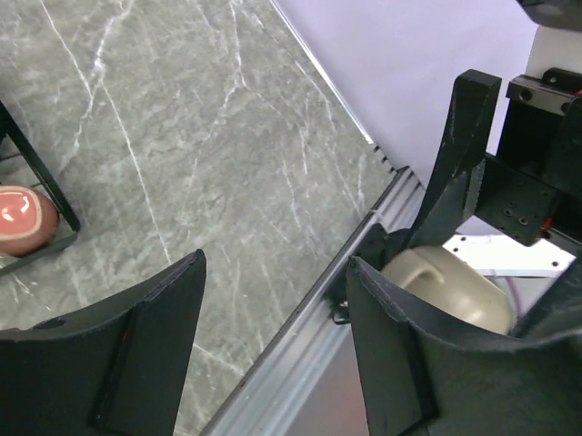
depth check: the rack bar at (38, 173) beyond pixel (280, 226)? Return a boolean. false
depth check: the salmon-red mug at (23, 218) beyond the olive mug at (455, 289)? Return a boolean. true
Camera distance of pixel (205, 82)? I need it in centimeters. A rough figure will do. approx. 55 centimeters
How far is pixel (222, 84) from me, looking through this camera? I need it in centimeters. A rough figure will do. approx. 56 centimeters
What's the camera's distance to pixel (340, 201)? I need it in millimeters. approx. 654 millimeters
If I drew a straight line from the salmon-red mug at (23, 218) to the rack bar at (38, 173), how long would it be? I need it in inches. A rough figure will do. approx. 4 inches
